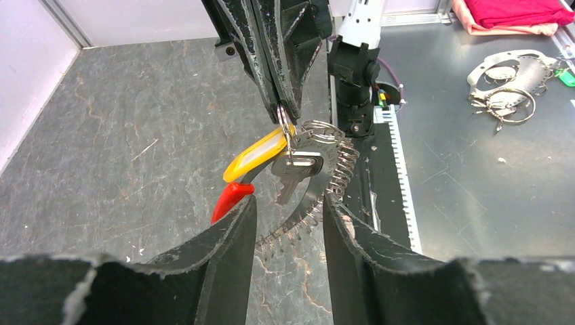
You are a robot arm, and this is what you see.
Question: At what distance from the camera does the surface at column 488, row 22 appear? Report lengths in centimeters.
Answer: 67.3 cm

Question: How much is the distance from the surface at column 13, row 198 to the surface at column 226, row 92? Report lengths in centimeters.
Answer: 47.9 cm

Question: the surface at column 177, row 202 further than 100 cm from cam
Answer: no

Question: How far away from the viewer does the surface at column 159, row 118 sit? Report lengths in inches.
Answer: 25.9 in

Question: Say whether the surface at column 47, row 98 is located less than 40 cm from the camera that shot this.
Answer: no

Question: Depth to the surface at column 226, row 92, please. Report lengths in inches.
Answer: 26.8 in

